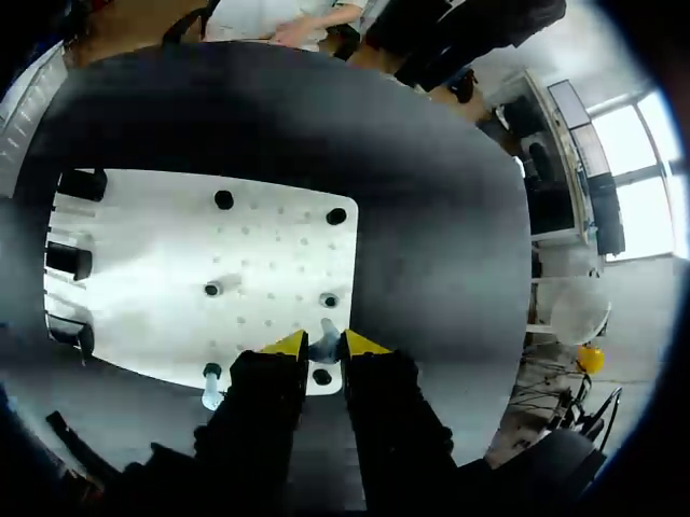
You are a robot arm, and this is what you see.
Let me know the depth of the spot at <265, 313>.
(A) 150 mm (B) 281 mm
A
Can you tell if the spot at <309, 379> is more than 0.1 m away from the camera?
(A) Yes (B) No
A
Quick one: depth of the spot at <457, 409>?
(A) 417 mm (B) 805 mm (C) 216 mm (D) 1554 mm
C
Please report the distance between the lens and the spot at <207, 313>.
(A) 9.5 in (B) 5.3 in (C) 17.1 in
B
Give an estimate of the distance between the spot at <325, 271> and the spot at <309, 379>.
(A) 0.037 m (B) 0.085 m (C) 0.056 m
B
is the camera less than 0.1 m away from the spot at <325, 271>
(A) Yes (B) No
B
